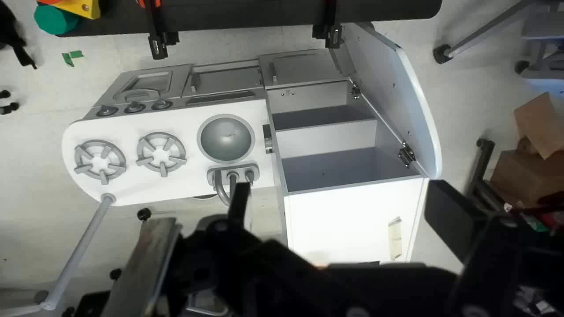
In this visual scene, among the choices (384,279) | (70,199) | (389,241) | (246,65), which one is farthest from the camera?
(70,199)

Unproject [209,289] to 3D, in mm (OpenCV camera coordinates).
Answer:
(-27, 47, 117)

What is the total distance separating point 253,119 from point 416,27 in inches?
32.59

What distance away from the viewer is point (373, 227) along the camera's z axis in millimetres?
625

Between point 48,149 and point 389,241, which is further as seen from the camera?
point 48,149

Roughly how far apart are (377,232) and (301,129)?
0.28 meters

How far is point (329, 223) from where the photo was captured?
607 mm

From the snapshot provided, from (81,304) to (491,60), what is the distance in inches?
96.76

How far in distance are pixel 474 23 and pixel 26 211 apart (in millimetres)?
2167

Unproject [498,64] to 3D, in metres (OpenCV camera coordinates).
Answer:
(0.931, -0.405, 1.393)

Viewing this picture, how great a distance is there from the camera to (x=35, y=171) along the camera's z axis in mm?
1448

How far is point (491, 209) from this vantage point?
160.3cm

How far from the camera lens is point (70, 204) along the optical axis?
1.56 metres

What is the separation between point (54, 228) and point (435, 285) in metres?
1.97

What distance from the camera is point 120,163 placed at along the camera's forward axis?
0.92m

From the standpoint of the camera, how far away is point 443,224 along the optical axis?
0.15m

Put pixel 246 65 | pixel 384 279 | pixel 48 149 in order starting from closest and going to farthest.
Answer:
pixel 384 279 < pixel 246 65 < pixel 48 149

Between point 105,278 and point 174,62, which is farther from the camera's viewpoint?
point 105,278

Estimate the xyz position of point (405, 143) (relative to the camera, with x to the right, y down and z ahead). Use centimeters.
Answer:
(23.5, -3.0, 61.8)

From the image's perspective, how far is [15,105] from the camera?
1.27 meters

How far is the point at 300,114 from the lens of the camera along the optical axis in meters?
0.84

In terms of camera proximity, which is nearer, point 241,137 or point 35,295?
point 241,137

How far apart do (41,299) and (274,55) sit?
74.88 inches
